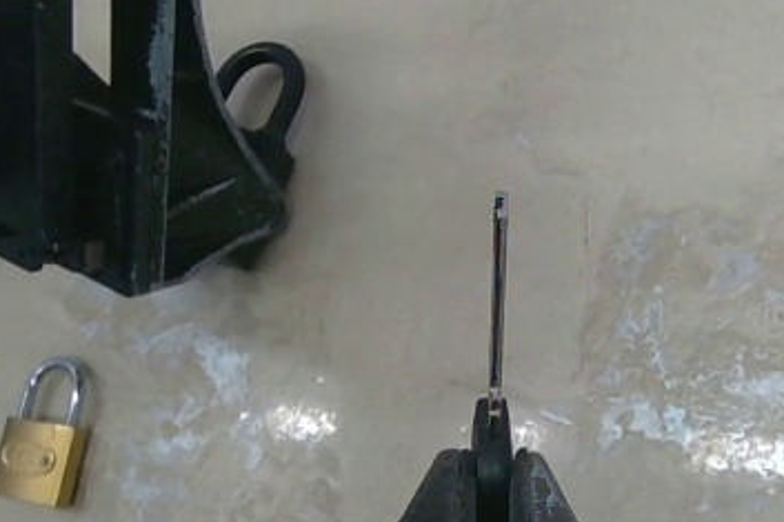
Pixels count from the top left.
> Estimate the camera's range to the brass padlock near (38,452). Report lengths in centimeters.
33.4 cm
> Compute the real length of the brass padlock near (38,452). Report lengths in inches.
2.3 in
